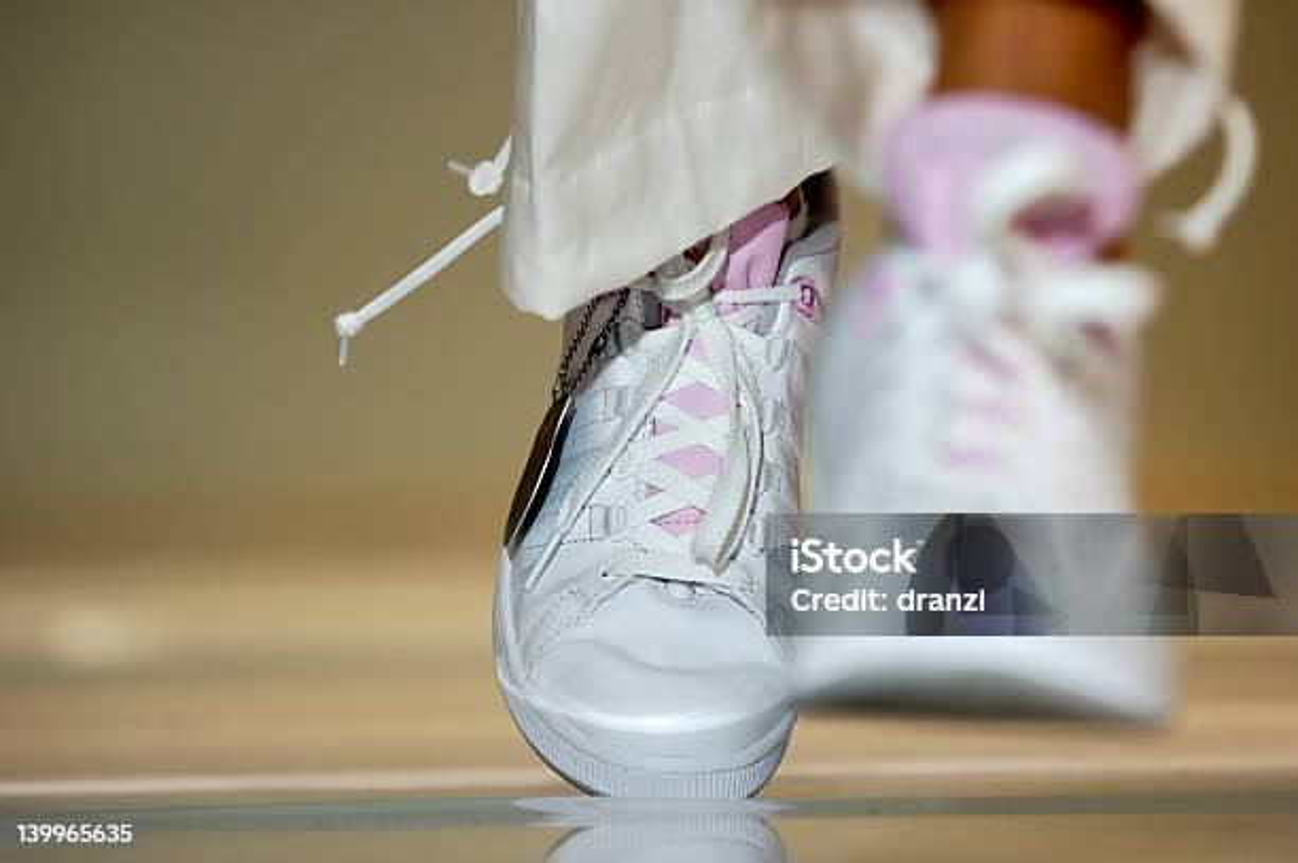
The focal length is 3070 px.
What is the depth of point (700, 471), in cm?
108.5
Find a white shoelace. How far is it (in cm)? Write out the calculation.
Location: (690, 429)
Opposite edges: (647, 577), (724, 234)
Size in the image = √((724 − 647)² + (577 − 234)²) = 352 px
Actual size ≈ 12.3 cm
Distance = focal length × actual size / size in the image = 3070 × 12.3 / 352 = 107.3 cm
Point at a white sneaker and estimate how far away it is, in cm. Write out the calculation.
Location: (989, 395)
Opposite edges: (972, 705), (1002, 102)
Size in the image = √((1002 − 972)² + (705 − 102)²) = 604 px
Actual size ≈ 15.8 cm
Distance = focal length × actual size / size in the image = 3070 × 15.8 / 604 = 80.3 cm
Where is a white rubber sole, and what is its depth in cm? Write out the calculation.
Location: (630, 766)
Opposite edges: (501, 690), (753, 794)
Size in the image = √((753 − 501)² + (794 − 690)²) = 273 px
Actual size ≈ 9.2 cm
Distance = focal length × actual size / size in the image = 3070 × 9.2 / 273 = 103.5 cm
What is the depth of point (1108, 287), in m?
0.774
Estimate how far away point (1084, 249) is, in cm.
78.3
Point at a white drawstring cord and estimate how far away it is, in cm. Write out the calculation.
Location: (440, 259)
Opposite edges: (338, 363), (510, 143)
Size in the image = √((510 − 338)² + (363 − 143)²) = 279 px
Actual size ≈ 10.1 cm
Distance = focal length × actual size / size in the image = 3070 × 10.1 / 279 = 111.1 cm
